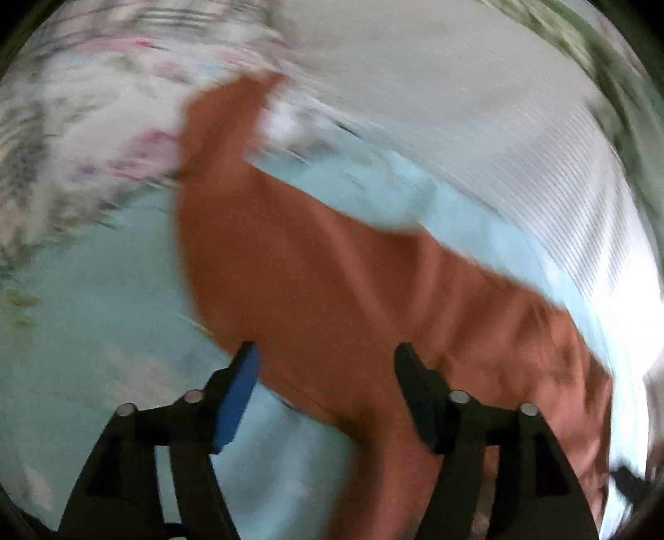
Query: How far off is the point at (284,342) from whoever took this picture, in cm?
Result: 16.1 cm
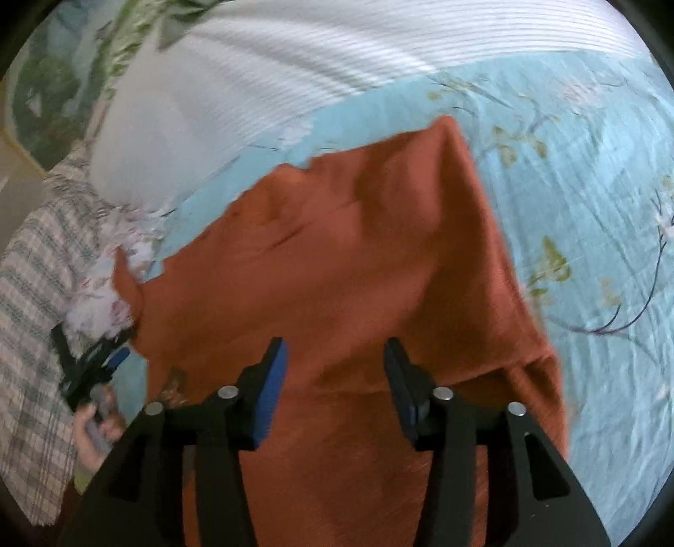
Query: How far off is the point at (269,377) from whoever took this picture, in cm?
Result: 9.0 cm
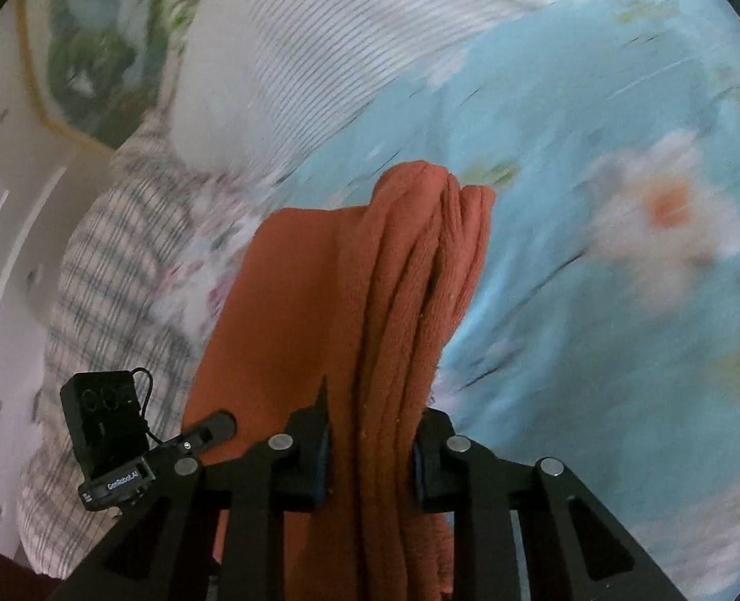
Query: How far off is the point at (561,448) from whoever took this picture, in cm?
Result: 10.8 cm
